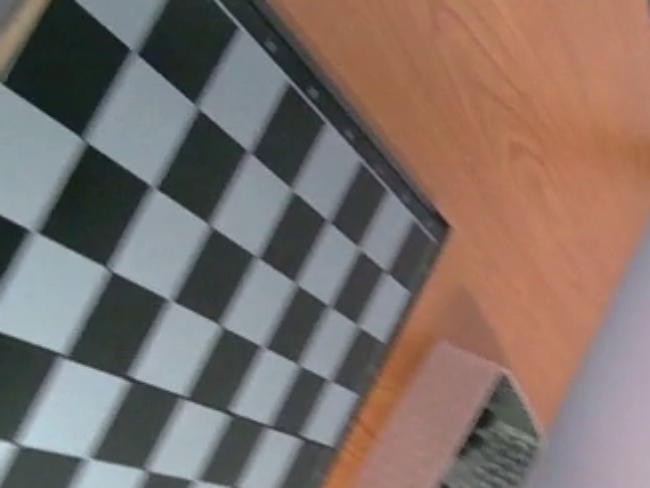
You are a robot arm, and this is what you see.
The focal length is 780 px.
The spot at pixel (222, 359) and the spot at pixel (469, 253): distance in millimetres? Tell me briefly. Approximately 232 mm.
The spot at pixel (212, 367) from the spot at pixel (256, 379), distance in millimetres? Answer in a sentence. My estimate is 31 mm.
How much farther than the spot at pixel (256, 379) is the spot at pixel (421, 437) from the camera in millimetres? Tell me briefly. By about 130 mm.
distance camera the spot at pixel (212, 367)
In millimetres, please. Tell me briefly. Estimated at 324 mm.
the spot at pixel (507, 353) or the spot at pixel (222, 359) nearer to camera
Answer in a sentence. It looks like the spot at pixel (222, 359) is nearer.
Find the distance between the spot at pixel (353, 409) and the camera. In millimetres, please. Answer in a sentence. Its depth is about 423 mm.
